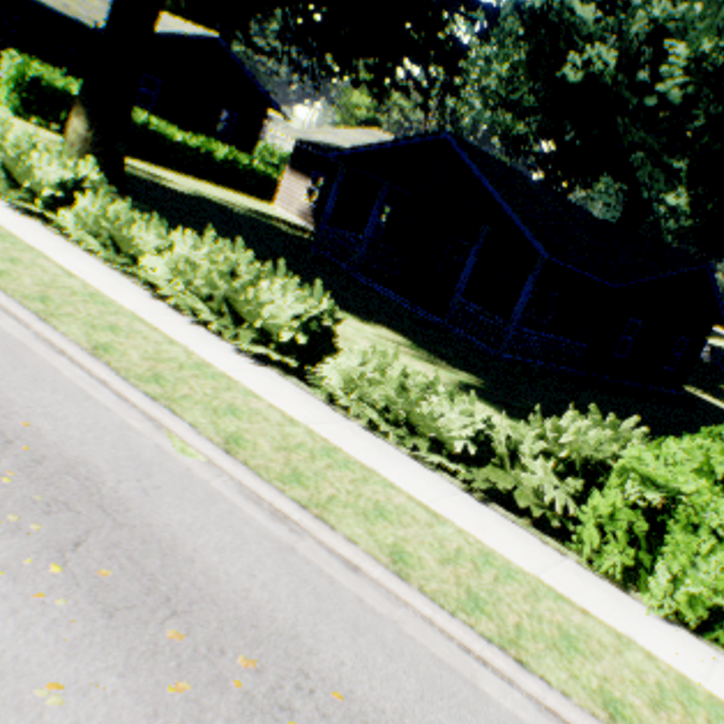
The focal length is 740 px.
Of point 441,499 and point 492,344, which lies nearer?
point 441,499

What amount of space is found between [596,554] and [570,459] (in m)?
1.43

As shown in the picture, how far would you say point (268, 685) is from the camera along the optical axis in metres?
5.47

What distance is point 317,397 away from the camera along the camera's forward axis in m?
12.2

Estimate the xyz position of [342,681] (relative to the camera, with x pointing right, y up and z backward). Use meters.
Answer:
(-0.13, -2.55, -5.77)

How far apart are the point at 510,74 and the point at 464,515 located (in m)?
37.2

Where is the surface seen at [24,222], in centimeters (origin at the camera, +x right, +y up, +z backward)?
(-642, 264, -1612)

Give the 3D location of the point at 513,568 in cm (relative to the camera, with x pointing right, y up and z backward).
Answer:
(185, -250, -855)

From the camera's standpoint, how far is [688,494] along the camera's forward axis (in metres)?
9.43

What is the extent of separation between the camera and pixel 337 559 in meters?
7.64

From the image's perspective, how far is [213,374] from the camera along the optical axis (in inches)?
450

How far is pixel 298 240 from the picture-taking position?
104ft

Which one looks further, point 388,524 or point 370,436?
point 370,436

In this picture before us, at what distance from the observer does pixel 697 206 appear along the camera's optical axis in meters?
35.2

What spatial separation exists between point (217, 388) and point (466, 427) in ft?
12.0

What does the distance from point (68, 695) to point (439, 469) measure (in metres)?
6.85

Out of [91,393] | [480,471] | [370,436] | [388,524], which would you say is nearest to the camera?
[388,524]

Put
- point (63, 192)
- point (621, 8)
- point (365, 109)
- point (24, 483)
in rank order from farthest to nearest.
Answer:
point (365, 109)
point (621, 8)
point (63, 192)
point (24, 483)

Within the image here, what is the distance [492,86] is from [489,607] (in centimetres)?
4248

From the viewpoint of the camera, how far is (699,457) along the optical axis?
10463 millimetres

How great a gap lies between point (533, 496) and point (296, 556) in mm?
4269

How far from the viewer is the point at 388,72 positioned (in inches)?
751

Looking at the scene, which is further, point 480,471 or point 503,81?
point 503,81
